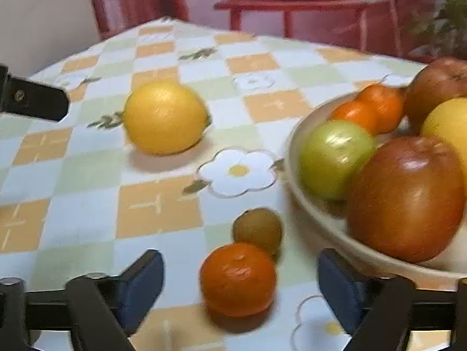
After a 180-degree roll of the camera about its lens axis, is the lemon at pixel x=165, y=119 pictured to the left or right of the brown fruit at pixel x=407, y=196? -> Right.
If the brown fruit at pixel x=407, y=196 were shoved straight away from the lemon, which way would it slide in the camera's view, right or left? -> Right.
First claim: the lemon is nearer the camera than the brown fruit at pixel x=407, y=196. Second claim: the brown fruit at pixel x=407, y=196 is nearer the camera than the lemon. Which is false, the first claim or the second claim? -> The first claim.
Is `depth(the brown fruit at pixel x=407, y=196) - depth(the lemon)` positive or negative? -> Negative.
